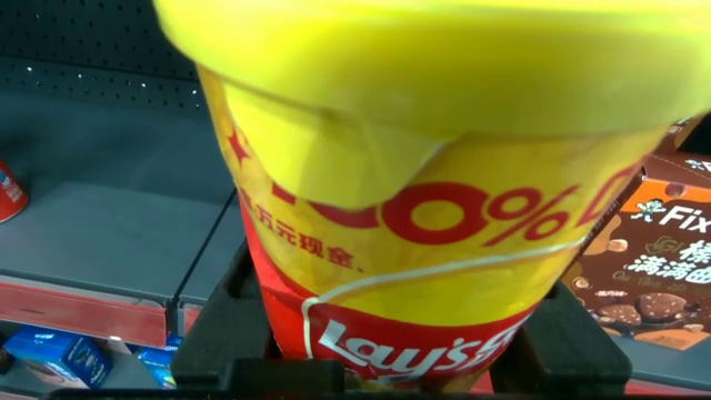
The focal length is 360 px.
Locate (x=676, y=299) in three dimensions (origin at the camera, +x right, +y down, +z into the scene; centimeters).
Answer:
(22.6, 7.4, 25.8)

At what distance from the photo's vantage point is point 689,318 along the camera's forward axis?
269mm

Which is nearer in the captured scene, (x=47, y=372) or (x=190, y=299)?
(x=190, y=299)

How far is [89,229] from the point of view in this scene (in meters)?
0.343

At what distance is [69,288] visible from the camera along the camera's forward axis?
297 millimetres

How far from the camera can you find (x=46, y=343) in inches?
21.05

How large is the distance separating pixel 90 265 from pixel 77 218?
0.066m

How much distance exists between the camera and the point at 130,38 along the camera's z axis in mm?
431

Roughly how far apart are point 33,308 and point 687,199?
0.490 m

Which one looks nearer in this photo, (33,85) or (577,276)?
(577,276)

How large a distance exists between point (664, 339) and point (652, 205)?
6.32 inches

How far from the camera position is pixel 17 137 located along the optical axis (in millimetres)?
433

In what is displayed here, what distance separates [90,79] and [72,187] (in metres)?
0.179

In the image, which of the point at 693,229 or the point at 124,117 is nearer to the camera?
the point at 693,229

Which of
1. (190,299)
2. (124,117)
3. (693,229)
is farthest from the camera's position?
(124,117)

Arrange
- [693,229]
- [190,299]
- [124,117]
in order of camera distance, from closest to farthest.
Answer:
[693,229] → [190,299] → [124,117]

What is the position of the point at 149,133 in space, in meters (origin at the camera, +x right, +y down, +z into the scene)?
(-0.262, -0.079, 0.450)

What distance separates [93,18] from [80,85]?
10.4 centimetres

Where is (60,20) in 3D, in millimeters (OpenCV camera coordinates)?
(-360, -212, 432)

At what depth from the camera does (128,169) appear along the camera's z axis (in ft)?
1.327

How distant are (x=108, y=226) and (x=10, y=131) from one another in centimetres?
23.5

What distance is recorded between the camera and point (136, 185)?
38.9 centimetres

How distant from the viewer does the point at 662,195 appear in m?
0.204
